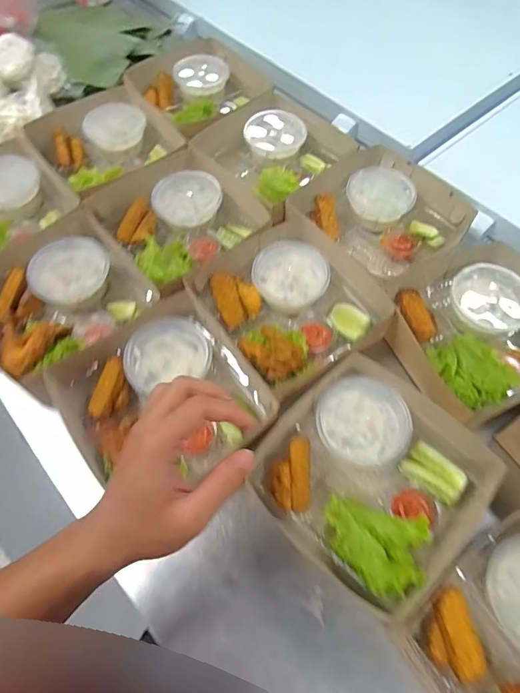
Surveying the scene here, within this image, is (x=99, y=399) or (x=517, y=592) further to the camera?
(x=99, y=399)

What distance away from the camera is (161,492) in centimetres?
28.4

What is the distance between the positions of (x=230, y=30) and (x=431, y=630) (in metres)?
1.41

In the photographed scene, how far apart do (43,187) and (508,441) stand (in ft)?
2.50

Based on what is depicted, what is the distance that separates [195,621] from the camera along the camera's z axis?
0.46 m

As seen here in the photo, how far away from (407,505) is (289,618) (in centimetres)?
17.5

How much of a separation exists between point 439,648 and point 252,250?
1.657ft

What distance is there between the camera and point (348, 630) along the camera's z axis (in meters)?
0.45

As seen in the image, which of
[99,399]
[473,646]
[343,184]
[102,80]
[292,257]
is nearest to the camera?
[473,646]

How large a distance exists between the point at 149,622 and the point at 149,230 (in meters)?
0.51

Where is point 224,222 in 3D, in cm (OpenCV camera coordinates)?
(-5.8, -20.1, 70.7)

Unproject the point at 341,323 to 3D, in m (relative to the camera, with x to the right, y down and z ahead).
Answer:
(0.113, -0.032, 0.606)

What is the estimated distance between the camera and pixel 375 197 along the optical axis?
0.68 meters

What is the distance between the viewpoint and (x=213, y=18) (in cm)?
119.3

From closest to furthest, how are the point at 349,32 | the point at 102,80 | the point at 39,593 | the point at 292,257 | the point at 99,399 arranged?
the point at 39,593 < the point at 99,399 < the point at 292,257 < the point at 102,80 < the point at 349,32

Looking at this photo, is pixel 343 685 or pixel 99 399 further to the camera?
pixel 99 399

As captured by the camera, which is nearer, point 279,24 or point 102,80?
point 102,80

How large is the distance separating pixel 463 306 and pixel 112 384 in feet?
1.54

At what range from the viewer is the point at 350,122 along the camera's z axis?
0.89 meters

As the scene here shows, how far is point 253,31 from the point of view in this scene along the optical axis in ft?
3.97

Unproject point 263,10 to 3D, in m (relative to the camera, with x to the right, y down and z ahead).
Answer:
(0.008, -0.916, 1.195)

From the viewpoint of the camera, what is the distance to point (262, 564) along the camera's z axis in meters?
0.47

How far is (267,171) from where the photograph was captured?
724mm
